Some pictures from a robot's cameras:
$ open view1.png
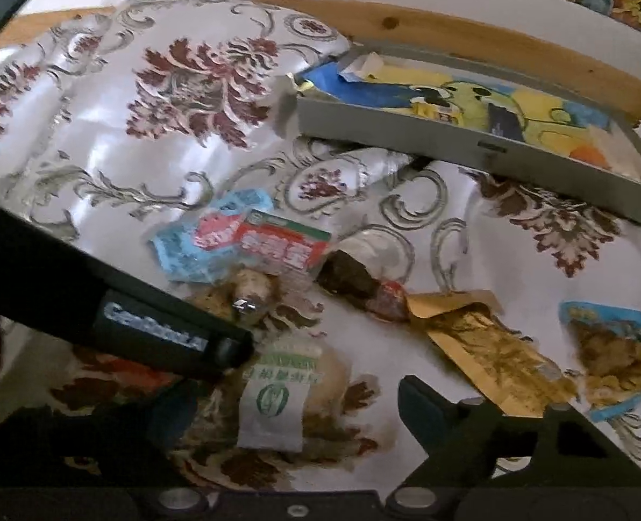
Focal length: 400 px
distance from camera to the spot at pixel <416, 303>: 22.1 cm
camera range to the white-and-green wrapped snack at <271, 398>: 13.3 cm
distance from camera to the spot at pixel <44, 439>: 6.0 cm
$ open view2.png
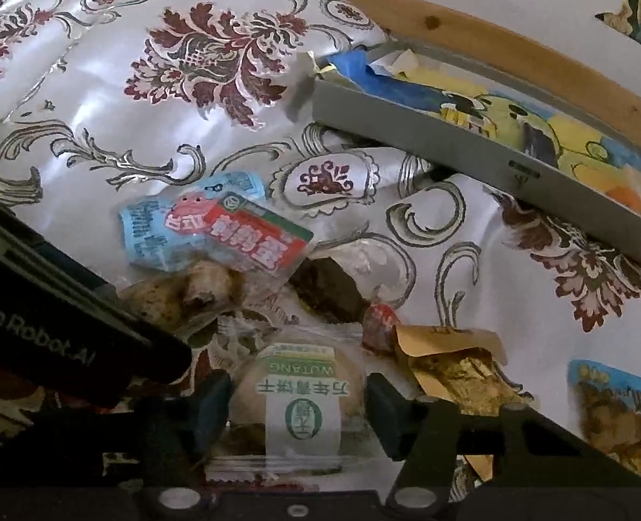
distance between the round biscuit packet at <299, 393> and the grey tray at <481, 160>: 21.4 cm
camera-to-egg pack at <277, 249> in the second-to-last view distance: 24.7 cm
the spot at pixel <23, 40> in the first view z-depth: 39.1 cm
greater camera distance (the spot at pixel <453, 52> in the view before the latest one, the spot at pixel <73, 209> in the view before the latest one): the spot at pixel <453, 52> in the view before the latest one
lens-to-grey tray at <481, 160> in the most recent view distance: 26.1 cm
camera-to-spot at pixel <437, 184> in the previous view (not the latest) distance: 28.7 cm
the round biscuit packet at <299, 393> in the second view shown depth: 12.5 cm
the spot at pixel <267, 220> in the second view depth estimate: 22.2 cm
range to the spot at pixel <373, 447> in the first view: 14.6 cm
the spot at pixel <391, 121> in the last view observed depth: 27.8 cm
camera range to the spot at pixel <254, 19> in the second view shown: 35.5 cm
